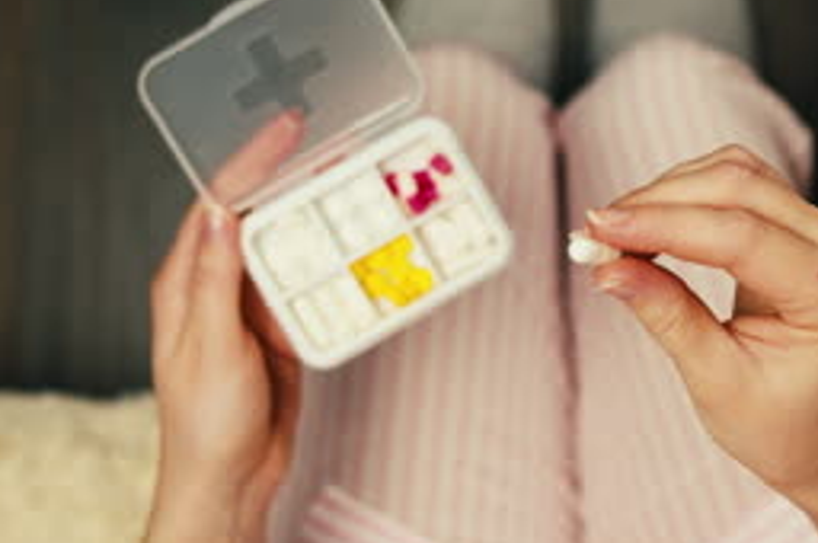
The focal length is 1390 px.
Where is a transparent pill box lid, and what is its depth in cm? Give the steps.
Location: (276, 81)
Edges: (170, 145), (391, 23)
Size in the image = √((391 − 170)² + (145 − 23)²) = 252 px
True size ≈ 7.5 cm
Distance from the camera = focal length × true size ÷ size in the image = 1390 × 7.5 ÷ 252 = 41.4 cm
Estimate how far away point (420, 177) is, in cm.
42.6
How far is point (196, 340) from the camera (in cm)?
39.1
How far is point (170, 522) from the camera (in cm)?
39.3
